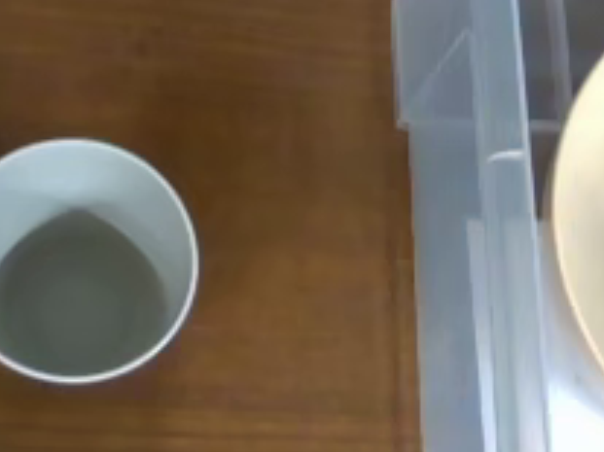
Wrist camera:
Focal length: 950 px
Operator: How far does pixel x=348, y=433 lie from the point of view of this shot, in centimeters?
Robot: About 37.0 centimeters.
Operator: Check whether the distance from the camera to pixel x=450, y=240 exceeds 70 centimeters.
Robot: No
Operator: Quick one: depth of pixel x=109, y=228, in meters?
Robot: About 0.355 meters.
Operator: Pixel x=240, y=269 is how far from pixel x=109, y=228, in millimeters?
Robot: 57 millimeters
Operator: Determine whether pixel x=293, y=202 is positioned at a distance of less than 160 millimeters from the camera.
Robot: No
